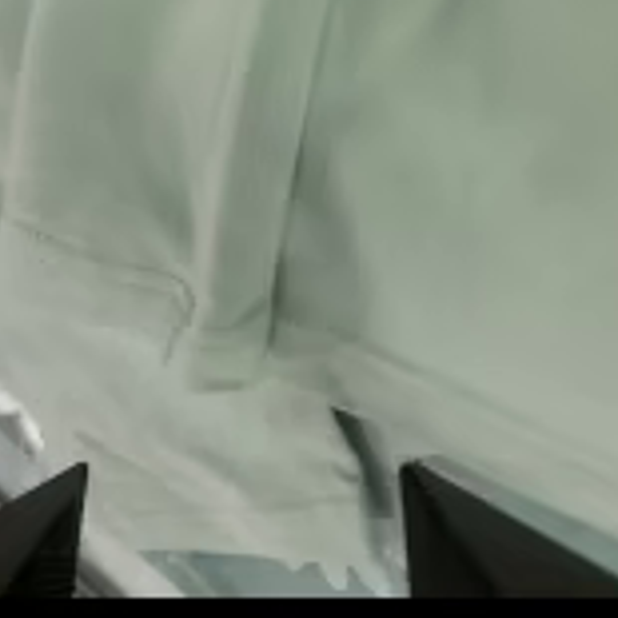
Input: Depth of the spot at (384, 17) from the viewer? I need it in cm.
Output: Approx. 20.7 cm
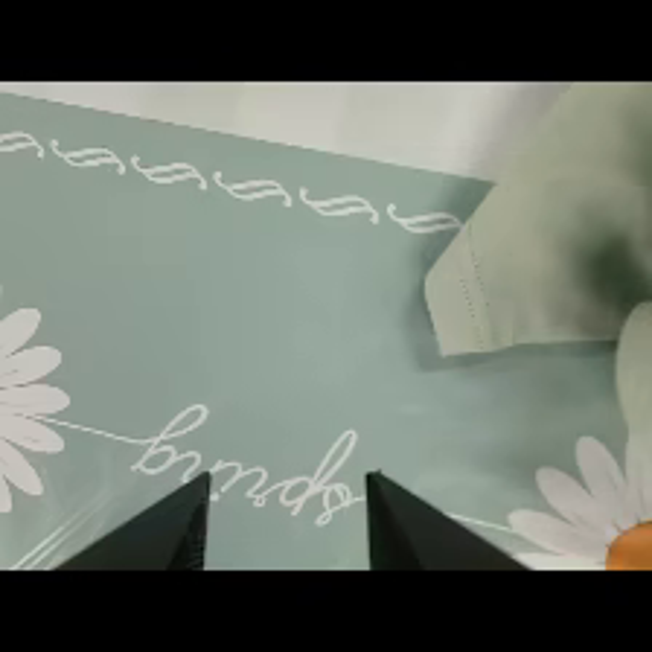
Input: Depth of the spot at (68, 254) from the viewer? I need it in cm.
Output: Approx. 27.9 cm
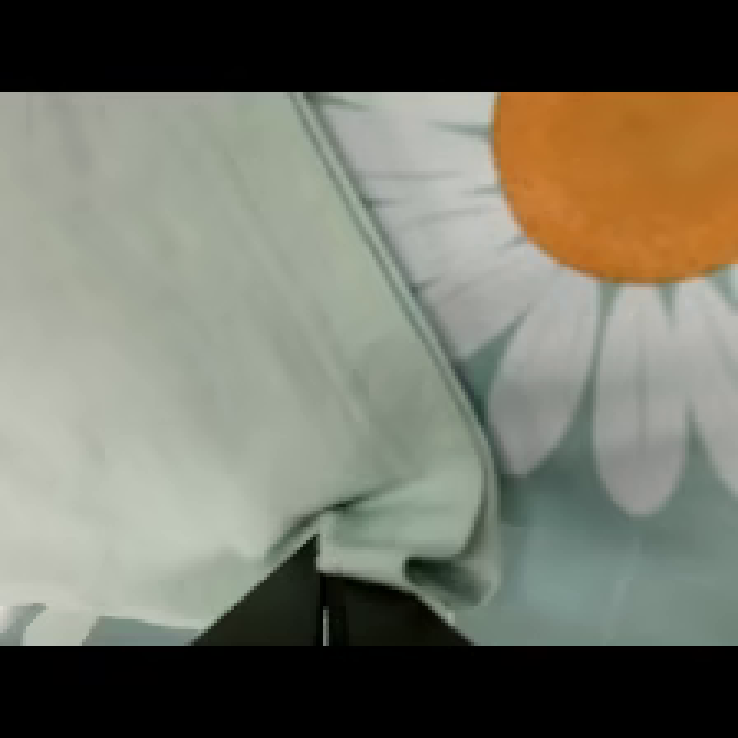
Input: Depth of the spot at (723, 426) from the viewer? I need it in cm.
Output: Approx. 11.3 cm
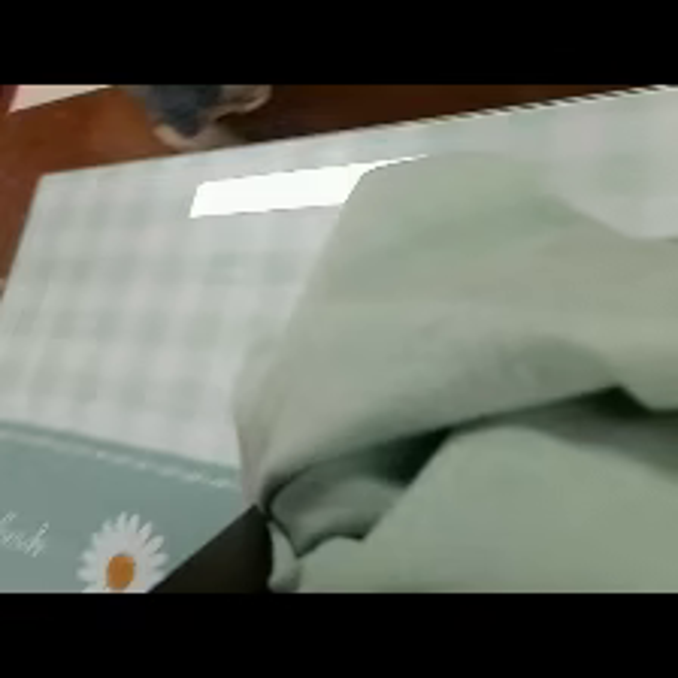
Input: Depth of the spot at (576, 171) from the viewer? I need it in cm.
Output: Approx. 53.5 cm
